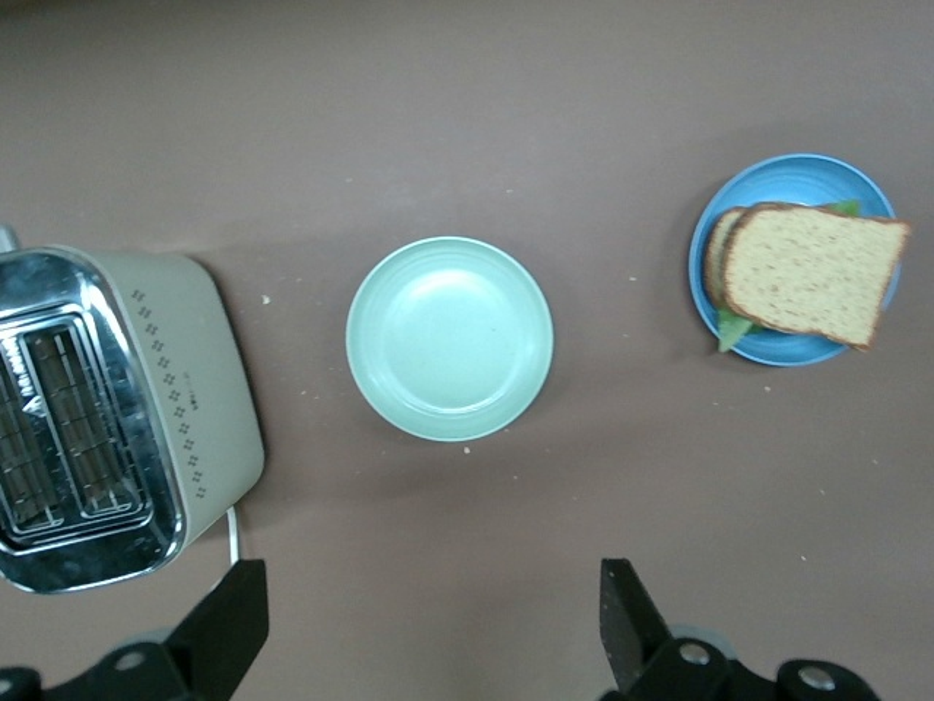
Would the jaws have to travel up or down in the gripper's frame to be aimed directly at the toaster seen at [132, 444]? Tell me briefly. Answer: Shift down.
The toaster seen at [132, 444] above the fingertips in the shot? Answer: Yes.
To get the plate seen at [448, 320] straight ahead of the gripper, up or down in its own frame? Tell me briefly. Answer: You'd move up.
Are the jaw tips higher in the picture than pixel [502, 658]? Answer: Yes.
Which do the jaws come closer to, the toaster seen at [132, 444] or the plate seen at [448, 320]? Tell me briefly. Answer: Closest is the toaster.
